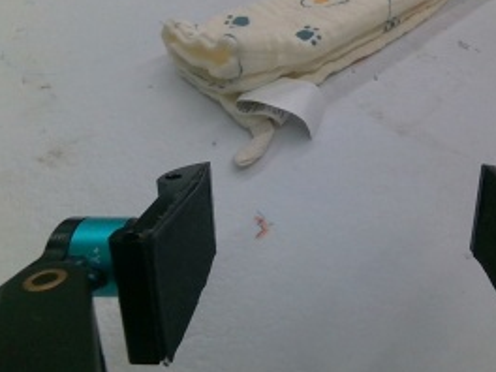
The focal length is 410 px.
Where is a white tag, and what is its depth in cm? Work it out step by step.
Pixel: (288, 96)
Endpoints: (255, 90), (322, 113)
Apparent span = √((322 − 255)² + (113 − 90)²) = 71 px
Real span ≈ 3.8 cm
Depth = focal length × real span / apparent span = 410 × 3.8 / 71 = 21.9 cm
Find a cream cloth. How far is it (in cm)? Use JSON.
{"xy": [299, 34], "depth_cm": 22.2}
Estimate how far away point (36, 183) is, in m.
0.184
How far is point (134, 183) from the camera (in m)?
0.186
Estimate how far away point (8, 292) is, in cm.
6.2
